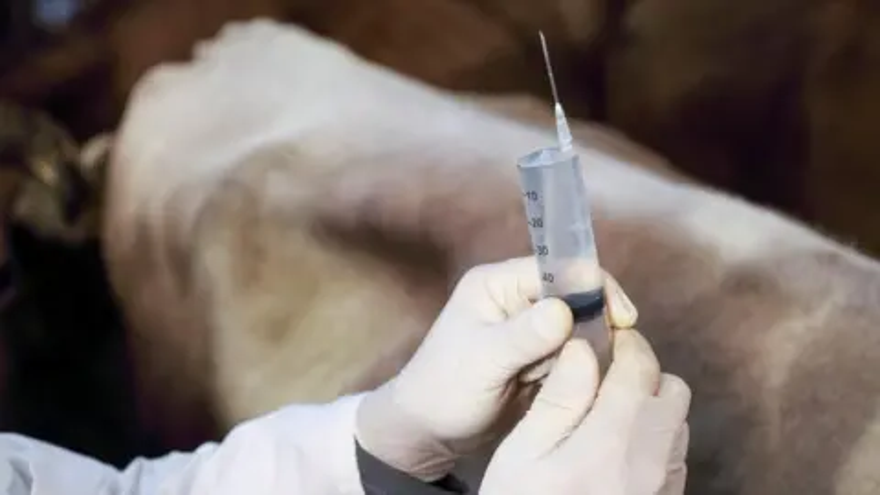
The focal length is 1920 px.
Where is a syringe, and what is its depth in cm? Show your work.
Pixel: (565, 231)
Endpoints: (543, 37), (602, 371)
Apparent span = sqrt((602 - 543)^2 + (371 - 37)^2) = 339 px
True span ≈ 15.8 cm
Depth = focal length * true span / apparent span = 1920 * 15.8 / 339 = 89.5 cm
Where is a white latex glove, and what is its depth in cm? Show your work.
Pixel: (472, 367)
Endpoints: (376, 455), (611, 279)
Apparent span = sqrt((611 - 376)^2 + (455 - 279)^2) = 294 px
True span ≈ 14.7 cm
Depth = focal length * true span / apparent span = 1920 * 14.7 / 294 = 96.0 cm
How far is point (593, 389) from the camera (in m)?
0.888
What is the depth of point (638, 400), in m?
0.885
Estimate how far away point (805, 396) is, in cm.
98.7
